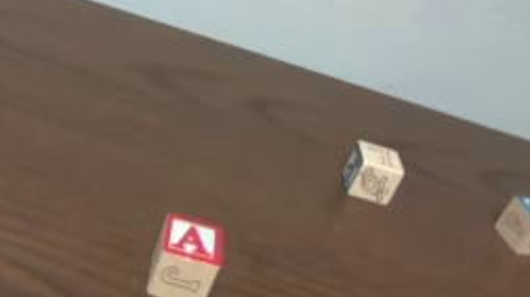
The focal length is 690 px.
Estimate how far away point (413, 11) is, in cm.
62.7
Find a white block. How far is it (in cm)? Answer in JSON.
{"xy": [375, 169], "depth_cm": 45.8}
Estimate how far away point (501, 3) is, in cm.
62.0
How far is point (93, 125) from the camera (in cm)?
44.6
